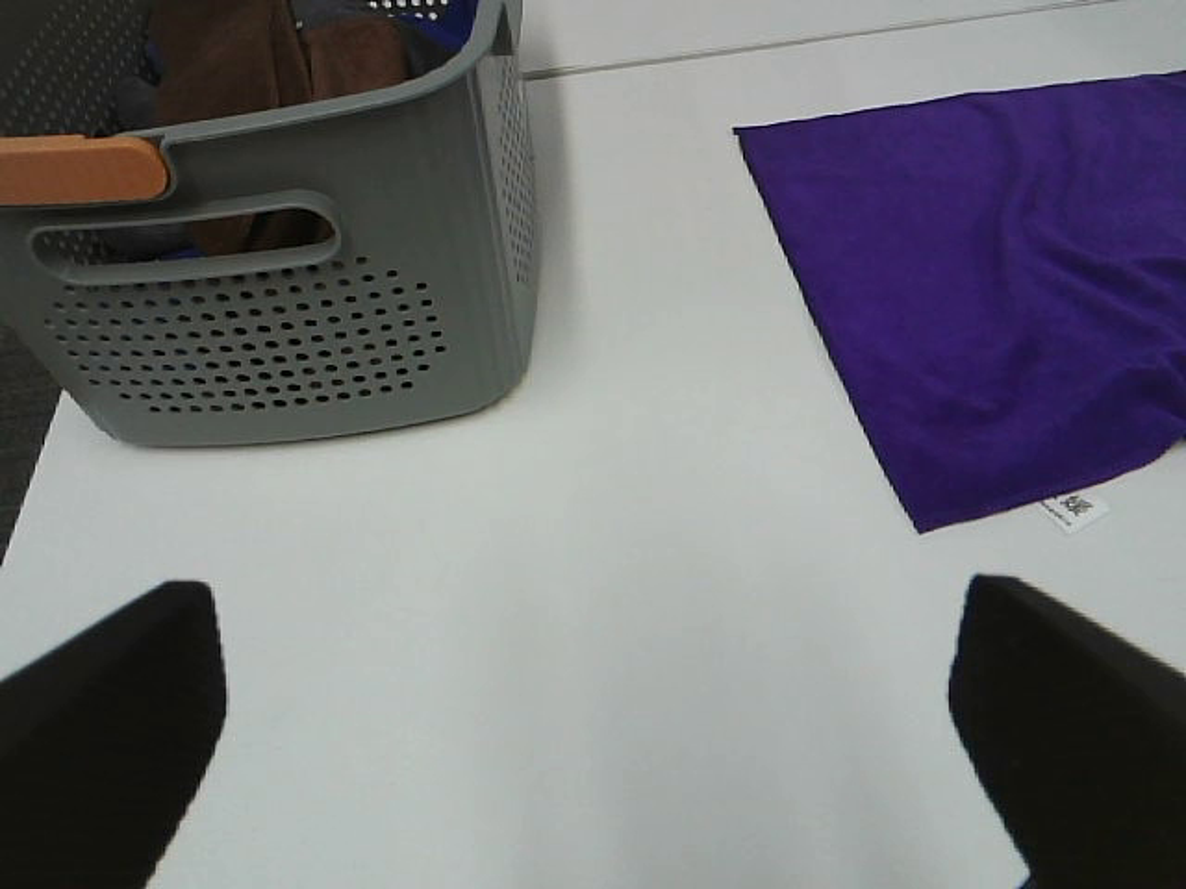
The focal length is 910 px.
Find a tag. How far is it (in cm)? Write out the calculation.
Location: (1072, 510)
Edge pixels: (1051, 519), (1107, 503)
Apparent size = √((1107 - 1051)² + (519 - 503)²) = 58 px
Actual size ≈ 2.8 cm
Distance = focal length · actual size / apparent size = 910 · 2.8 / 58 = 43.9 cm
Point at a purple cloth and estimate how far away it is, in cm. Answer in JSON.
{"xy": [986, 245], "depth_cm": 54.3}
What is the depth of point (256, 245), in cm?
40.8
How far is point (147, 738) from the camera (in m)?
0.101
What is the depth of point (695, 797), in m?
0.357
